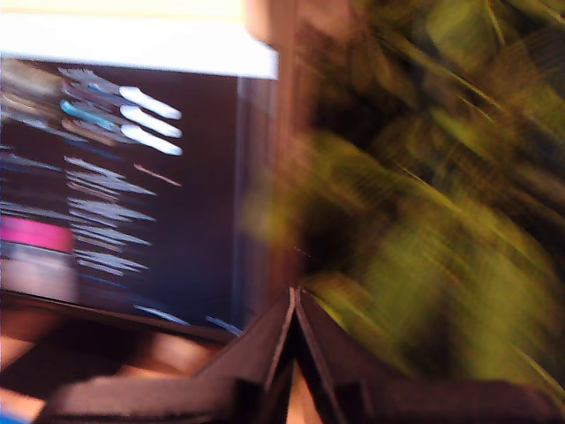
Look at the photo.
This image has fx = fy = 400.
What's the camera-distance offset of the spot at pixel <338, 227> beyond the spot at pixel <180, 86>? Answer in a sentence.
The spot at pixel <338, 227> sits 0.088m further back.
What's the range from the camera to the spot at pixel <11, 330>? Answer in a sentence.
I'd say 0.652m.
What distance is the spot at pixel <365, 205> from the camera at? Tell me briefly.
Roughly 0.487m from the viewpoint.
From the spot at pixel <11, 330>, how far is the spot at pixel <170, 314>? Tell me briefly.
Approximately 0.357m.
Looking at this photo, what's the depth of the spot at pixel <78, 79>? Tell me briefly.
Estimated at 0.441m.
